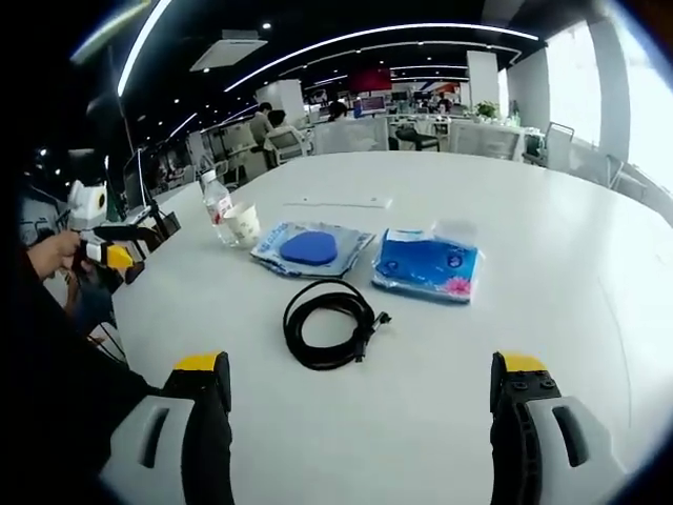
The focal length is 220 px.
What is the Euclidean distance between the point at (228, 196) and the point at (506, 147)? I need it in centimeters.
128.2
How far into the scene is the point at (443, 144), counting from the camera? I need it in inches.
99.2
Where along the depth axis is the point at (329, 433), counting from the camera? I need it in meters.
0.160
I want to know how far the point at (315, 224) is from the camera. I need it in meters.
0.443
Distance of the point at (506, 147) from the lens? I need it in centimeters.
89.0
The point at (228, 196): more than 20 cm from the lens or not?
yep
